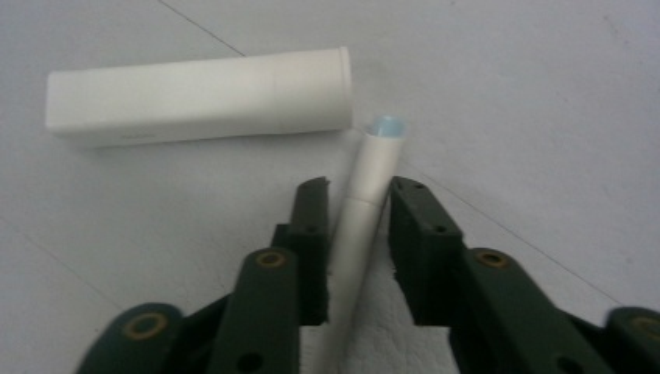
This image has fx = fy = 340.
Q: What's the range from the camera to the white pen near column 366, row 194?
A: About 0.100 m.
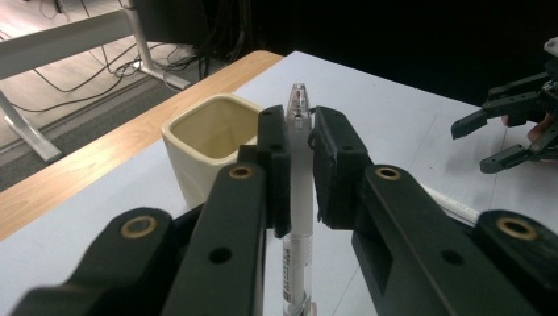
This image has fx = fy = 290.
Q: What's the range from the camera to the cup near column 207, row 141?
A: About 0.289 m.
